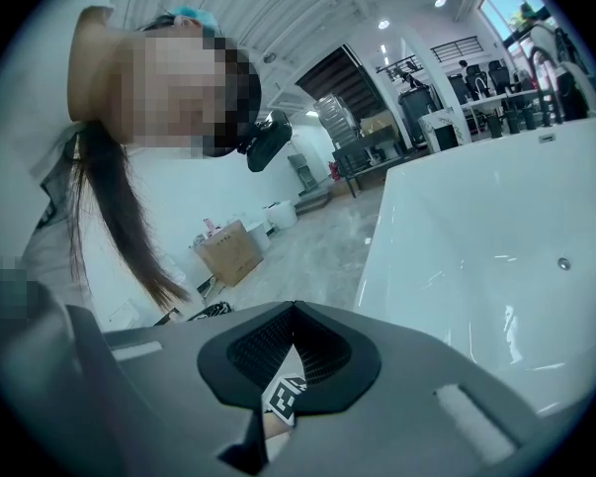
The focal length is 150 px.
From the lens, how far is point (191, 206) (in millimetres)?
2034

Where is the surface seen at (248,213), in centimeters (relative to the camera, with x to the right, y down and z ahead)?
(-95.0, -48.0, 275.7)

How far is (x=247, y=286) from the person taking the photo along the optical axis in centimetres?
152.2

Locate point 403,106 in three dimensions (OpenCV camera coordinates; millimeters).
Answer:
(1796, -2187, 1657)

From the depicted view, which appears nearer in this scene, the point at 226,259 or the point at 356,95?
the point at 226,259

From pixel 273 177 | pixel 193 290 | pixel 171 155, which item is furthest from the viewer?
pixel 273 177

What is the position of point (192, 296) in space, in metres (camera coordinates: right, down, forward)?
(-1.182, 0.664, 1.422)

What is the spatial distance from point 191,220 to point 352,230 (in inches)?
90.48

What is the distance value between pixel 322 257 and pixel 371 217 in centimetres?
72.3

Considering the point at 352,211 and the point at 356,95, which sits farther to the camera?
the point at 356,95

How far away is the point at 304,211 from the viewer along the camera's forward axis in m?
3.16

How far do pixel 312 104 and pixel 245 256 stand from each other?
15.368ft

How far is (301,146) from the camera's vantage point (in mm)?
4197

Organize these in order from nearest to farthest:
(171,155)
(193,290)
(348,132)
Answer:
1. (193,290)
2. (171,155)
3. (348,132)

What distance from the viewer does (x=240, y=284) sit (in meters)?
1.64

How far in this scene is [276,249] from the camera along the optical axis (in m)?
2.08

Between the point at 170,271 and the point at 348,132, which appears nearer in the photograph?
the point at 170,271

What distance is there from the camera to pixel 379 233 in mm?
232

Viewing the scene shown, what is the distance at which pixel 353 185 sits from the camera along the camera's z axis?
268.3 centimetres

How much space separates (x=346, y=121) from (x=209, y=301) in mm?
3656

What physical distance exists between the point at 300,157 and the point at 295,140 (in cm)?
81.3

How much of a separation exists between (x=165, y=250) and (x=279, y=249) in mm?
1667

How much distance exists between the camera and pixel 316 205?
2915 millimetres
